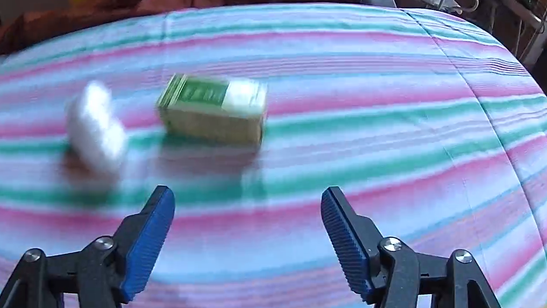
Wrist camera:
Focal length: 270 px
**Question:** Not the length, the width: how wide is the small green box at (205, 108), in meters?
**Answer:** Looks like 0.041 meters.

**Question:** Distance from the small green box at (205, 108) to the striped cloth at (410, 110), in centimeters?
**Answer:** Close to 17.3 centimeters.

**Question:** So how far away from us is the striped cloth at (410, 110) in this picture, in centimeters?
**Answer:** Roughly 20.2 centimeters from the viewpoint.

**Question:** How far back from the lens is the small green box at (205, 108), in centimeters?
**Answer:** Estimated at 16.8 centimeters.

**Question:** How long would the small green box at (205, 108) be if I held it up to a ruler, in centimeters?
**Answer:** Roughly 7.2 centimeters.

